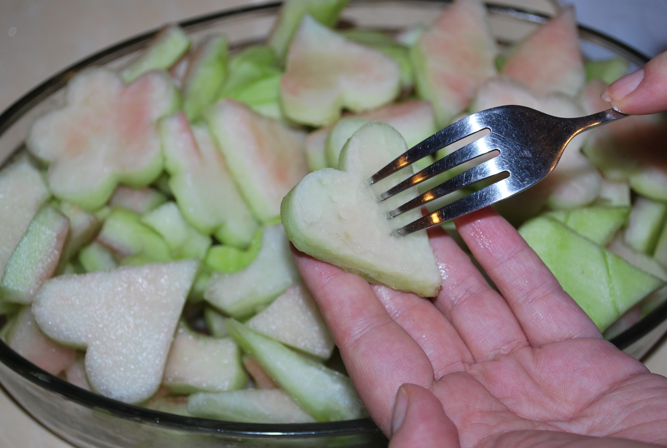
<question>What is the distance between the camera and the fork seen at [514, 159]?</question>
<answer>approximately 22.9 cm</answer>
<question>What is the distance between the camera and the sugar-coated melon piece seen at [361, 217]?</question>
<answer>approximately 22.8 cm</answer>
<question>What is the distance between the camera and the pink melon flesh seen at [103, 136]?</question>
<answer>approximately 28.3 cm</answer>
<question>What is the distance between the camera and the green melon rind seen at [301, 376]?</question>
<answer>approximately 24.0 cm</answer>
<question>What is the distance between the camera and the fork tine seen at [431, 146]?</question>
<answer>approximately 22.9 cm</answer>
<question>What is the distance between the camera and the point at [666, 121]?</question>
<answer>approximately 28.2 cm</answer>
